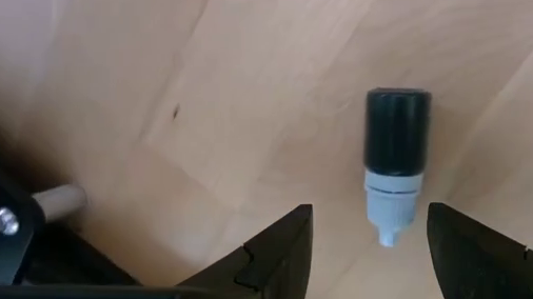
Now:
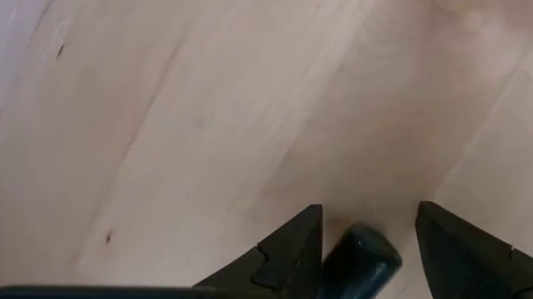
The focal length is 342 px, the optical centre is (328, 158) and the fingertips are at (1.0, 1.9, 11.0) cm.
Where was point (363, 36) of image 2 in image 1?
out of view
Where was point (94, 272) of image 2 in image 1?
[161, 146]
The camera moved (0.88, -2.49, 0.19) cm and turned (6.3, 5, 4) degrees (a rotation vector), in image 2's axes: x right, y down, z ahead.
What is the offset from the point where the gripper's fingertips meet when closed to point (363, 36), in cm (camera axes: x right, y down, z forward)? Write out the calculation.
Match in image 1: out of view, so can't triangulate
Depth by eye ≈ 9.6 cm
Right of the camera = (x − centre x) × depth / focal length = (363 − 328) × 9.6 / 342 = 1.0 cm
Down from the camera = (y − centre y) × depth / focal length = (36 − 158) × 9.6 / 342 = -3.4 cm
From the fingertips = (right, down, depth) − fingertips = (1.0, -3.4, 9.6) − (1.0, 1.9, 11.0) = (0.0, -5.3, -1.4) cm
Would the fingertips close on that exact spot? no
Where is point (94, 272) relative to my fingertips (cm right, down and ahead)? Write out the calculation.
Match in image 1: (161, 146)
Lens distortion: small
With the camera's turn undone = (161, 146) rotated by (-6.3, -5, -4) degrees = (122, 197)
Parallax in y = 197 − 272 = -75 px
Pixels from centre = 197 − 158 = 39 px
Depth = (focal length × move down − pixels from centre × move ahead) / parallax = (342 × (-2.49) − 39 × 0.19) / (-75) = (-851.58 − 7.41) / (-75) = -858.99 / (-75) = 11.5 cm
Right of the camera = (x − centre x) × depth / focal length = (94 − 328) × 11.5 / 342 = -7.9 cm
Down from the camera = (y − centre y) × depth / focal length = (272 − 158) × 11.5 / 342 = 3.8 cm
From the fingertips = (right, down, depth) − fingertips = (-7.9, 3.8, 11.5) − (1.0, 1.9, 11.0) = (-8.9, 1.9, 0.5) cm
Would the fingertips close on that exact spot? no
